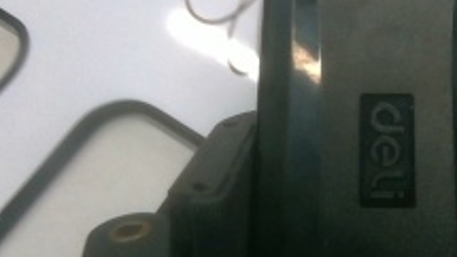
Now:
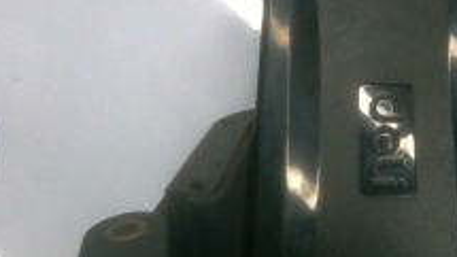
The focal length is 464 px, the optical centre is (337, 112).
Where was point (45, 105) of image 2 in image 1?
[57, 14]
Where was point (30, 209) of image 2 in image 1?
[57, 70]
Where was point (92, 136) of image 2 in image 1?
[89, 25]
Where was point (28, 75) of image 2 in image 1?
[43, 0]
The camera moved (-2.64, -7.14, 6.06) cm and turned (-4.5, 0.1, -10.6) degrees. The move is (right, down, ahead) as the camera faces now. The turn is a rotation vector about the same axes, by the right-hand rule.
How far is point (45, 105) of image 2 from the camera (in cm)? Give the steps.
Same point in image 1: (57, 14)
Lens distortion: small
Corrected for the turn = (57, 14) rotated by (4.5, -0.1, 10.6) degrees = (76, -76)
Disparity in y = -76 - 105 = -181 px
Pixels from centre = -76 - 112 = -188 px
Depth = (focal length * move down - pixels from centre * move ahead) / disparity = (464 * (-7.14) - (-188) * 6.06) / (-181) = (-3312.96 - (-1139.28)) / (-181) = -2173.68 / (-181) = 12.0 cm
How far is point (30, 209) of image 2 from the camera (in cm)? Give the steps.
Same point in image 1: (57, 70)
Lens distortion: small
Corrected for the turn = (57, 70) rotated by (4.5, -0.1, 10.6) degrees = (68, -19)
Disparity in y = -19 - 209 = -228 px
Pixels from centre = -19 - 112 = -131 px
Depth = (focal length * move down - pixels from centre * move ahead) / disparity = (464 * (-7.14) - (-131) * 6.06) / (-228) = (-3312.96 - (-793.86)) / (-228) = -2519.1 / (-228) = 11.0 cm
